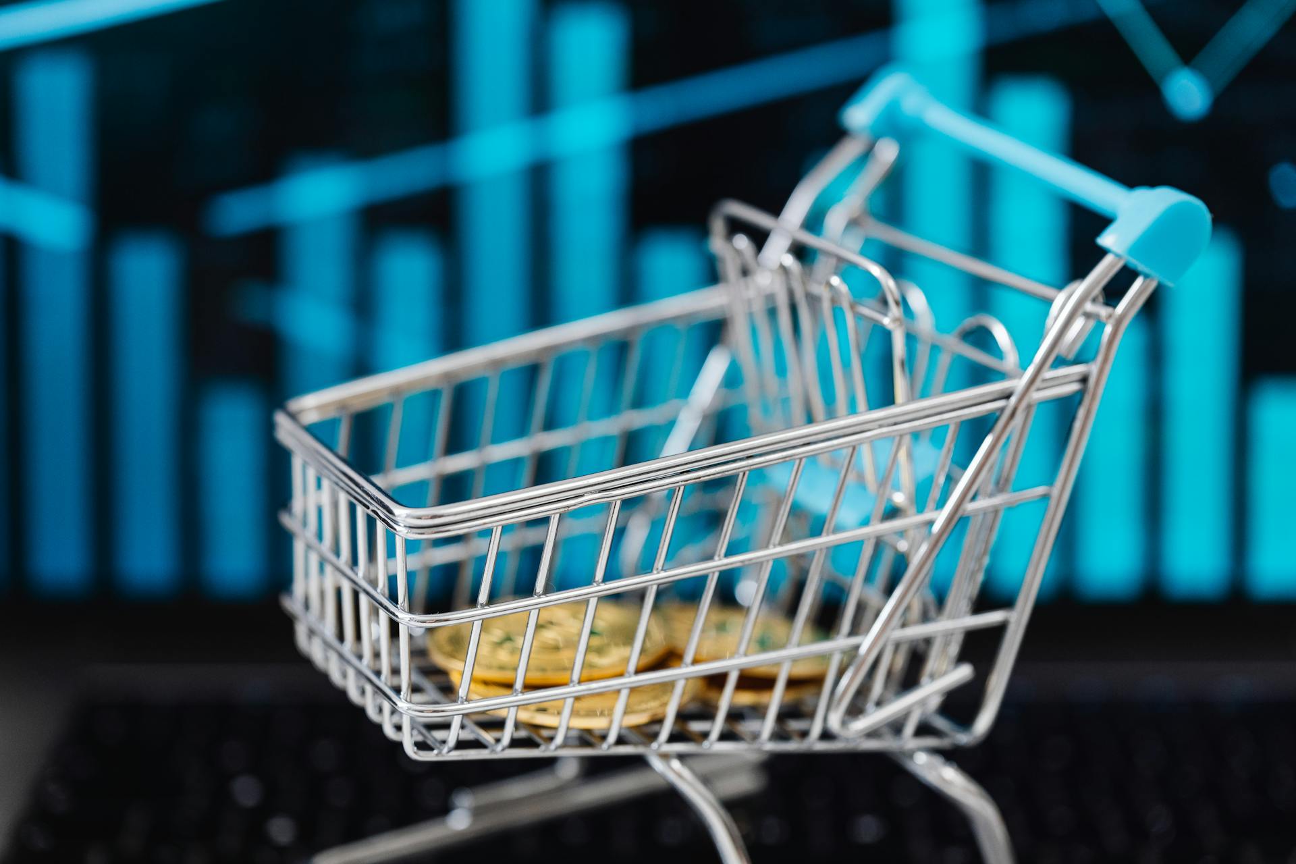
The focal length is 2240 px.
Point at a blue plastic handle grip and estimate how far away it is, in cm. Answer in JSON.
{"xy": [1132, 212], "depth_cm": 32.3}
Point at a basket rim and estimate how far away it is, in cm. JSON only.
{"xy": [644, 472], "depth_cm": 32.0}
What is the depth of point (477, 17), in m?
0.50
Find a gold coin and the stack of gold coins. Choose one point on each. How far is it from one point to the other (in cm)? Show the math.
Gold coin: at (590, 706), depth ≈ 35.2 cm
Stack of gold coins: at (563, 662), depth ≈ 35.3 cm
Gap across the image ≈ 0.8 cm
Depth gap = 35.3 - 35.2 = 0.1 cm
Straight-line distance = √(gap across the image² + depth gap²) = √(0.8² + 0.1²) = 0.8 cm
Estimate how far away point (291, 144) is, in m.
0.51
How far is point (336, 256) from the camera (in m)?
0.51
